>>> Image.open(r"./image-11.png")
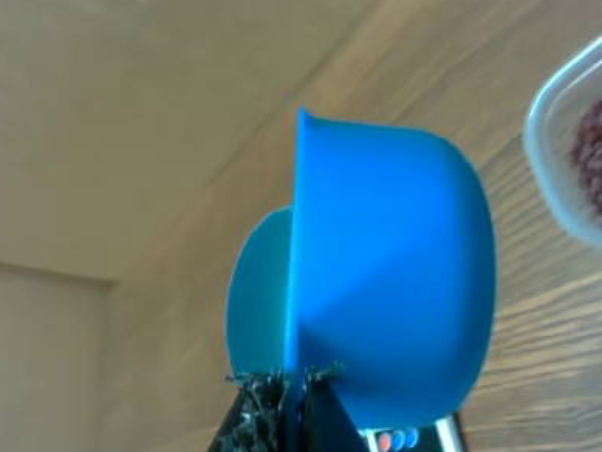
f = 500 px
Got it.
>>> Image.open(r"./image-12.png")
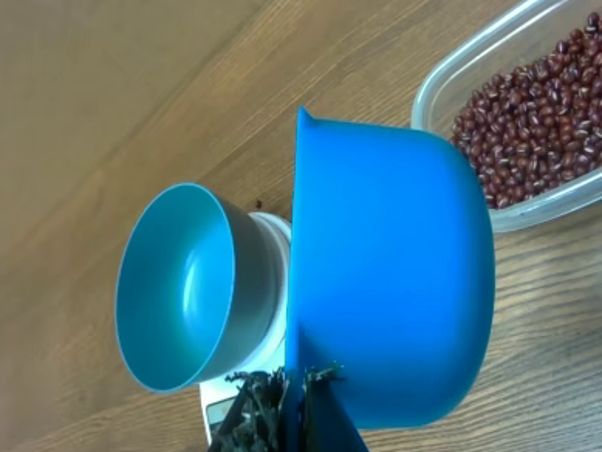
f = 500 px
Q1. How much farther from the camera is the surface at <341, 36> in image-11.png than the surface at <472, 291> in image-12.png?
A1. 19.1 in.

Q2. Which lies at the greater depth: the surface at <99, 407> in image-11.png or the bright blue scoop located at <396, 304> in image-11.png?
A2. The surface at <99, 407> in image-11.png.

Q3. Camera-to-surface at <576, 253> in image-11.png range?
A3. 12.9 in.

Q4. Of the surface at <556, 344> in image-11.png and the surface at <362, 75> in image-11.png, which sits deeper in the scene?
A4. The surface at <362, 75> in image-11.png.

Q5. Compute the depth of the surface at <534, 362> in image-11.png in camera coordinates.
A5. 13.2 in.

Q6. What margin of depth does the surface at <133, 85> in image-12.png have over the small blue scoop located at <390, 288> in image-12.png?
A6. 21.7 in.

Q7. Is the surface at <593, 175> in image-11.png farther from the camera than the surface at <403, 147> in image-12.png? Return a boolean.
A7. True

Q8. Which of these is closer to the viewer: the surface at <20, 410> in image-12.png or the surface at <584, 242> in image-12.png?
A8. The surface at <584, 242> in image-12.png.

